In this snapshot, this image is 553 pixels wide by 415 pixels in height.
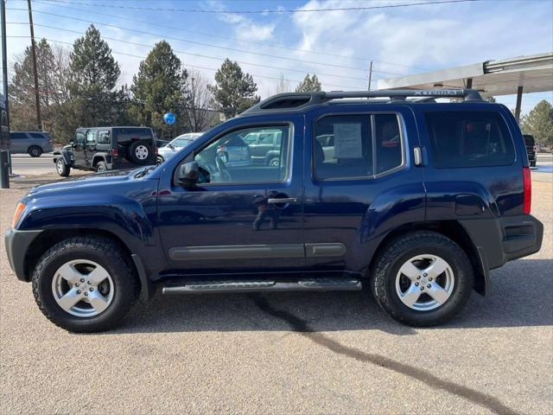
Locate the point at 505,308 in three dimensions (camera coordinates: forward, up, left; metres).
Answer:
(3.98, -0.96, -2.17)

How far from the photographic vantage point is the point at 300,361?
3070mm

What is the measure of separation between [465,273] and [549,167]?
2250 centimetres

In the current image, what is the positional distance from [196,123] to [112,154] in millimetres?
38284

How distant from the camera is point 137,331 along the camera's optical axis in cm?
356

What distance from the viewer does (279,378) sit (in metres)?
2.87

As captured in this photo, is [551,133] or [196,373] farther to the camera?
[551,133]

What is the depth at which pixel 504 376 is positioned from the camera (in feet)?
9.41

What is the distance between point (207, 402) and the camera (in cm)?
262

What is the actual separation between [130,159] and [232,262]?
1263 centimetres

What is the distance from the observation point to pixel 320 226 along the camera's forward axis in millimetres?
3498

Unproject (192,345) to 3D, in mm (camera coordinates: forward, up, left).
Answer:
(3324, -1094, 669)

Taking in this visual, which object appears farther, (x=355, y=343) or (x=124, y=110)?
(x=124, y=110)

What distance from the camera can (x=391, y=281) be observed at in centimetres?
356

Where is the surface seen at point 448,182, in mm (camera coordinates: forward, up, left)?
(3500, 206, -1434)

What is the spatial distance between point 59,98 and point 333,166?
50.8m

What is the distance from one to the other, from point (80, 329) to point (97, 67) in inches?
1824

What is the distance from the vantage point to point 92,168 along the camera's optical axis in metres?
15.5

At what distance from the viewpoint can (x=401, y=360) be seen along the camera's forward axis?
3082mm

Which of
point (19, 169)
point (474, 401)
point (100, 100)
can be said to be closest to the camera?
point (474, 401)

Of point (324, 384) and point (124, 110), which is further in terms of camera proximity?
point (124, 110)

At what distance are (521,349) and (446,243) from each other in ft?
3.16

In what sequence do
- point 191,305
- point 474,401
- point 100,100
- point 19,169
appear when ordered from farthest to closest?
point 100,100 → point 19,169 → point 191,305 → point 474,401
